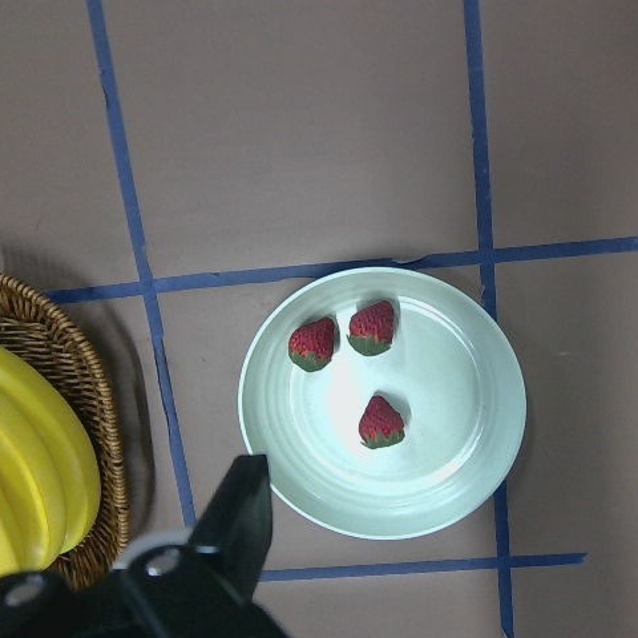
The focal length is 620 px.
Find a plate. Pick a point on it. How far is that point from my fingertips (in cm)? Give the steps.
Where the fingertips would meet: at (455, 467), depth ~ 15.9 cm
Plate: at (467, 465), depth ~ 45.2 cm
Forward = object depth - fingertip depth = 45.2 - 15.9 = 29.3 cm
Right of the fingertips ~ 2.9 cm
Down from the fingertips ~ 7.0 cm
Distance = sqrt(forward**2 + right**2 + down**2) = sqrt(29.3**2 + 2.9**2 + 7.0**2) = 30.3 cm
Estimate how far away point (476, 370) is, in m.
0.437
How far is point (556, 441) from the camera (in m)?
0.456
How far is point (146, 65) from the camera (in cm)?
40.5
